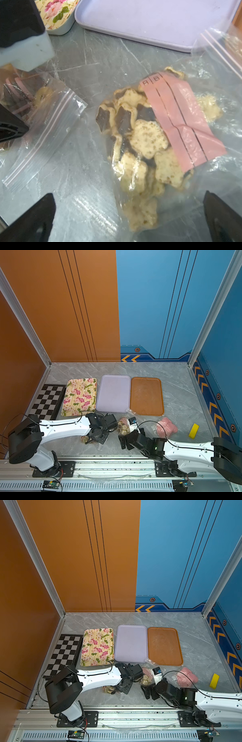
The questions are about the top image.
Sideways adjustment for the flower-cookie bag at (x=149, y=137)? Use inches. 0.6 inches right.
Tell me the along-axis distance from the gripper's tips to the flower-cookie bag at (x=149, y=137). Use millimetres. 42 millimetres.
